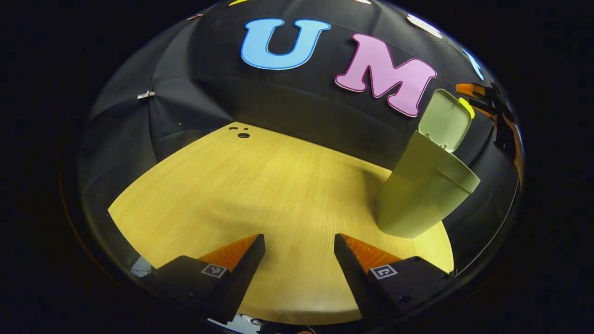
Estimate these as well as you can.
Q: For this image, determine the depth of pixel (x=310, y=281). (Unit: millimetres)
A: That's 194 millimetres.
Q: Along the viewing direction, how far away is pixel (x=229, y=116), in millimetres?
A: Roughly 635 millimetres.
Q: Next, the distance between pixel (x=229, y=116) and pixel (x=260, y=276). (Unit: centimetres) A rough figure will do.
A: Close to 73 centimetres.
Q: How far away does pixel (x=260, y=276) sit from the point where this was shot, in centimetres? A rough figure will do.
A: I'd estimate 19 centimetres.
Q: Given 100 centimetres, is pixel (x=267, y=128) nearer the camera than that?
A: yes
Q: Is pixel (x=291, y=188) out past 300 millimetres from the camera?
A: yes
